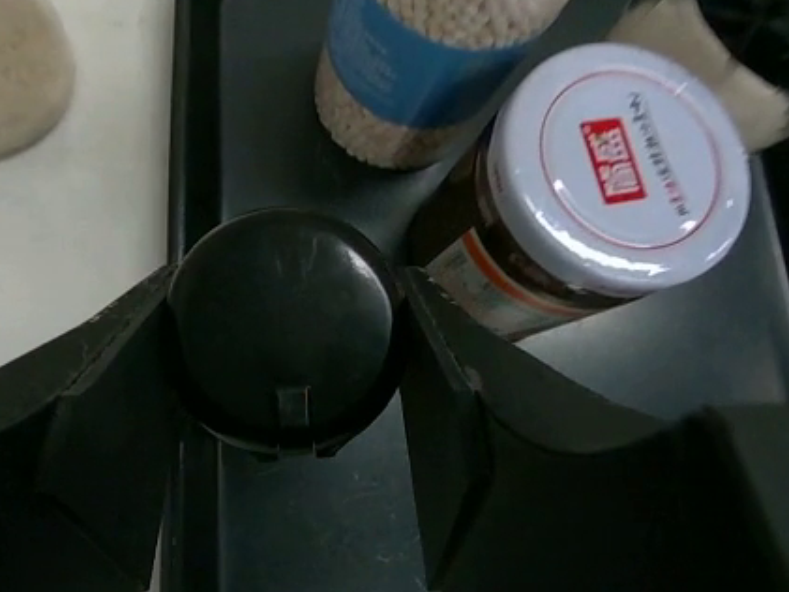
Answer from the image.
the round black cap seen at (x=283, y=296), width 3.5 cm
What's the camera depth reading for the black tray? 22.5 cm
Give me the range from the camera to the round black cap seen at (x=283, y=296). 12.0 cm
